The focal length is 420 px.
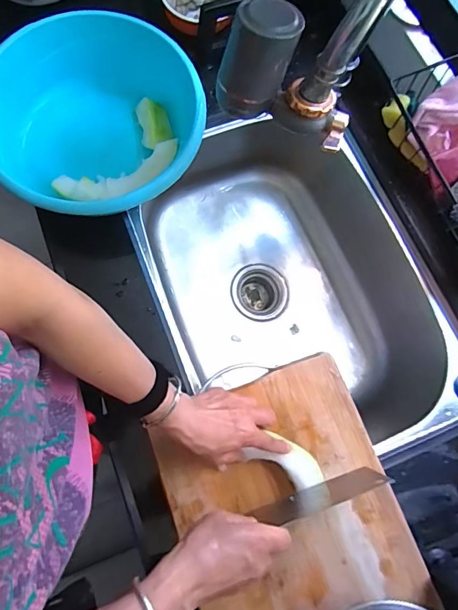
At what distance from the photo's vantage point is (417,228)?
722 mm

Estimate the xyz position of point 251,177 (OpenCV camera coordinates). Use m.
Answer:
(0.043, -0.269, 0.856)

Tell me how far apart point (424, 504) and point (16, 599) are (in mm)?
709

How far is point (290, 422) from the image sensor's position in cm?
61.2

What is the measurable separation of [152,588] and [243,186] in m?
0.679

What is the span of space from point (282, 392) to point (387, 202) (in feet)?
1.255

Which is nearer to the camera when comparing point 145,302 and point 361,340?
point 145,302

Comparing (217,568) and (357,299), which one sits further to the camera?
(357,299)

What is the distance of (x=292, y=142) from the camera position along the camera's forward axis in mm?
807

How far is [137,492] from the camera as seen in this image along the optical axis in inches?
29.64

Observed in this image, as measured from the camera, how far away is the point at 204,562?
43.4 cm

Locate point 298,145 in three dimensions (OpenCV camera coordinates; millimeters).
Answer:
(131, -315, 811)

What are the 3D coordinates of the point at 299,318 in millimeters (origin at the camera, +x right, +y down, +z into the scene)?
(129, 15, 873)

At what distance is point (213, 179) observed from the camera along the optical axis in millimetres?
847

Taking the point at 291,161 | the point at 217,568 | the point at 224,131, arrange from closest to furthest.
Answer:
1. the point at 217,568
2. the point at 224,131
3. the point at 291,161

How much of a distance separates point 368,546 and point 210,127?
0.629m

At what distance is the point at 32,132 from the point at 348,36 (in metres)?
0.516

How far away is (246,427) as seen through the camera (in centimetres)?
52.1

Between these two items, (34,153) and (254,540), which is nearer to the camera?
(254,540)

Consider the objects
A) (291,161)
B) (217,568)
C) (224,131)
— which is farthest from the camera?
(291,161)

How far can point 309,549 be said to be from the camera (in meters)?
0.596

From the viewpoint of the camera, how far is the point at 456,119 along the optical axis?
50.1cm

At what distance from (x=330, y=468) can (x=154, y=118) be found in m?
0.551
